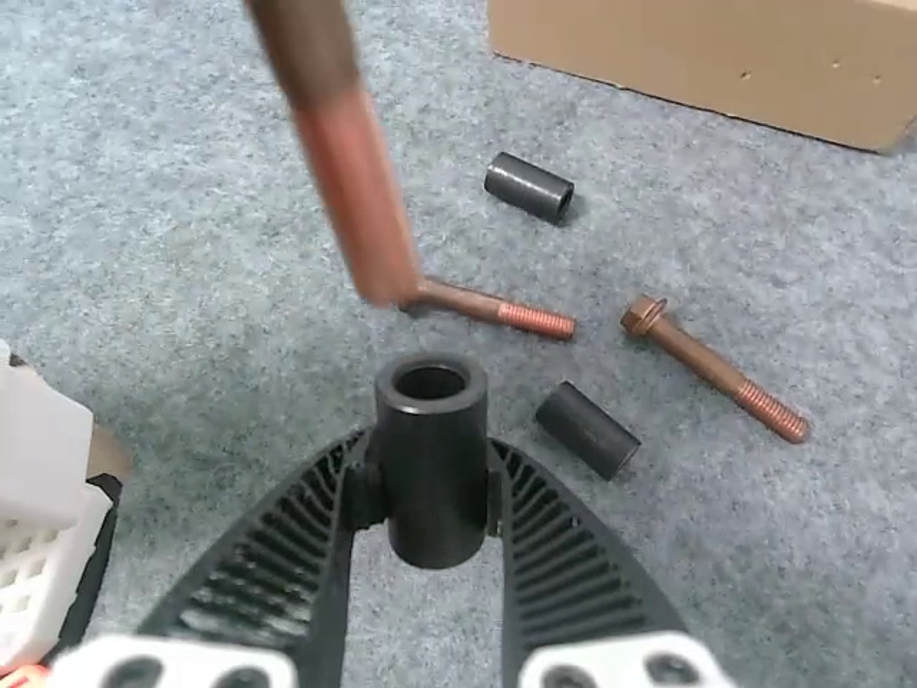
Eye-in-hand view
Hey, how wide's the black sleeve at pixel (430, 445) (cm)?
2.2
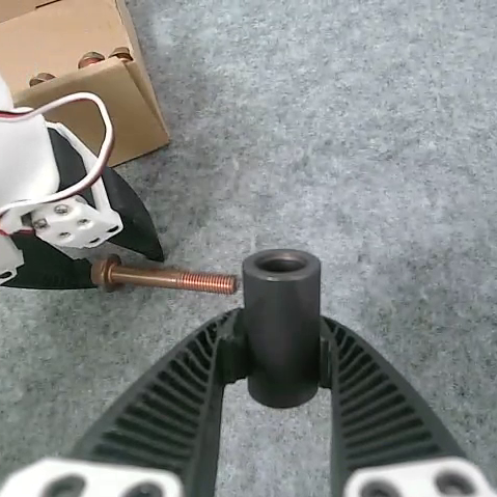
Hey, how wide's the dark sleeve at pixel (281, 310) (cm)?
2.0
